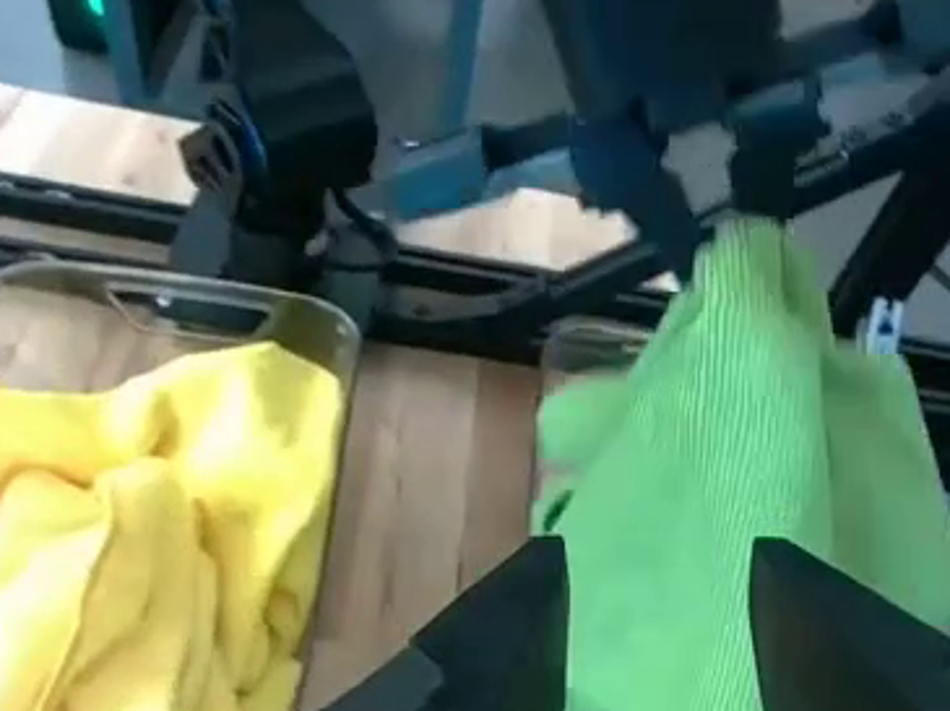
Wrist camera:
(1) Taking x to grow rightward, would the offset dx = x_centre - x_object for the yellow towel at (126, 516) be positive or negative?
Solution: positive
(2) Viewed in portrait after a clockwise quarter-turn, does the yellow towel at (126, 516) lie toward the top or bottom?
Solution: top
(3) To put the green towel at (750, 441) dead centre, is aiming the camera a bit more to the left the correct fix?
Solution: no
